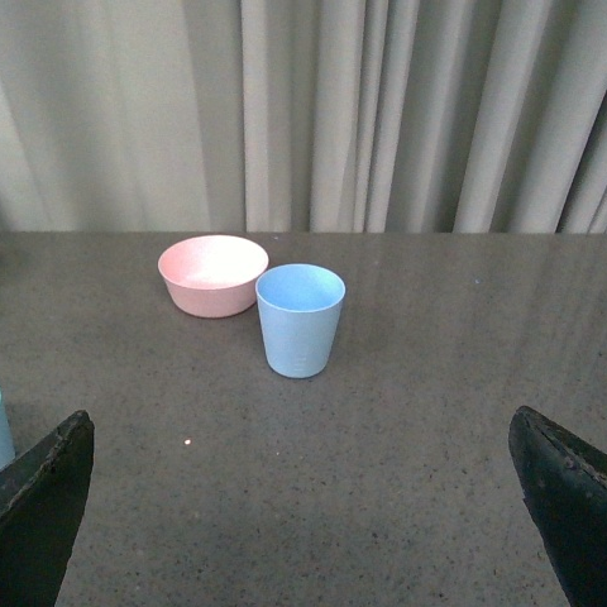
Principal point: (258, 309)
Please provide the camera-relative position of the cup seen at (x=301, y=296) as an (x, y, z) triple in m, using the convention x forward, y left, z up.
(0.477, -0.041, 0.012)

